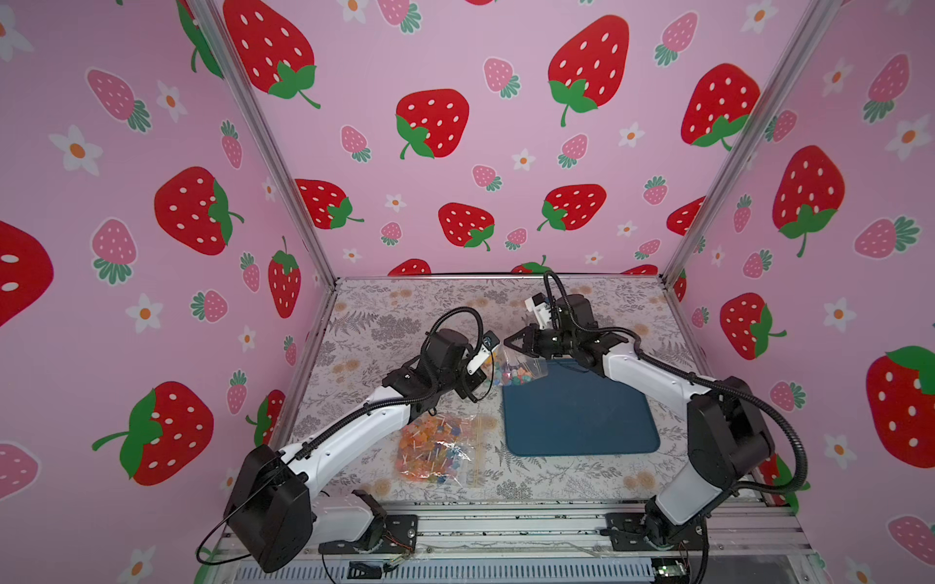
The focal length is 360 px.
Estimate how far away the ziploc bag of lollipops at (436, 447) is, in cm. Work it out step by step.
Edge pixels: (430, 480), (442, 414)
Actual span: about 15.5 cm
Apparent span = sqrt((442 - 430)^2 + (480 - 414)^2) = 67 px
Depth = focal length * actual span / apparent span = 360 * 15.5 / 67 = 83.3 cm
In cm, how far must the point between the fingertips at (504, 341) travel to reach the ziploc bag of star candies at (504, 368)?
11.0
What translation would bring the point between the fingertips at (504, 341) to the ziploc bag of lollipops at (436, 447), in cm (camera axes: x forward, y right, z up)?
0.5, -16.3, -25.7
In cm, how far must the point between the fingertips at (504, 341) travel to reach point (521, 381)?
12.5
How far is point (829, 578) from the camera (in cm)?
70.4
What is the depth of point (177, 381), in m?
0.642
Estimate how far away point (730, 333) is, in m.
0.969
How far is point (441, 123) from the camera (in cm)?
89.0
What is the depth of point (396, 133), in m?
0.898
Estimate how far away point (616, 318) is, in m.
1.137
